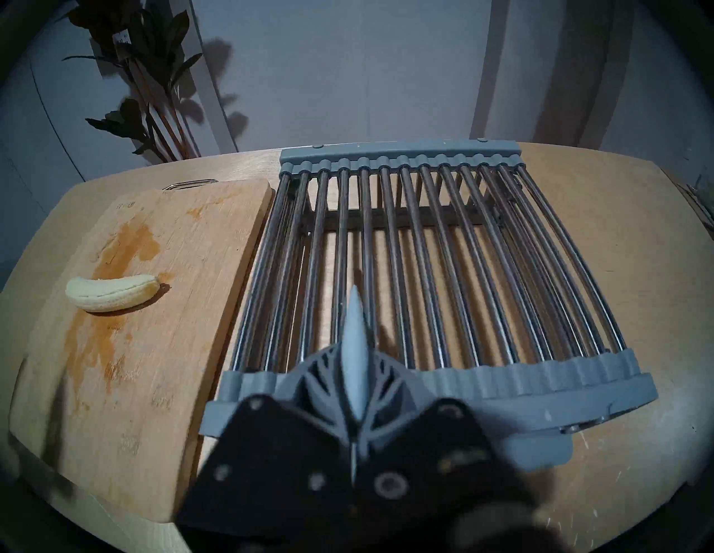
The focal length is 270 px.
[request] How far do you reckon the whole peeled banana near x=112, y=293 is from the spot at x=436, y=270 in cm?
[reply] 29.5 cm.
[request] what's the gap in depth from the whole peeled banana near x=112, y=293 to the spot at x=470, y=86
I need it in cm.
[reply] 90.1 cm.
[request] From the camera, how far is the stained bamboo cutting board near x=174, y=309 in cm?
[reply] 22.8 cm.
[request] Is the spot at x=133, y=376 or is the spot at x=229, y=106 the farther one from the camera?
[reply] The spot at x=229, y=106.
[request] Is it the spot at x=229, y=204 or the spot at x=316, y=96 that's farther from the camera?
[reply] The spot at x=316, y=96.
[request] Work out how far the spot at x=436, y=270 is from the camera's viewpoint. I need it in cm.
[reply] 25.2 cm.
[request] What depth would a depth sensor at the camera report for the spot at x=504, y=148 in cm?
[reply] 22.0 cm.
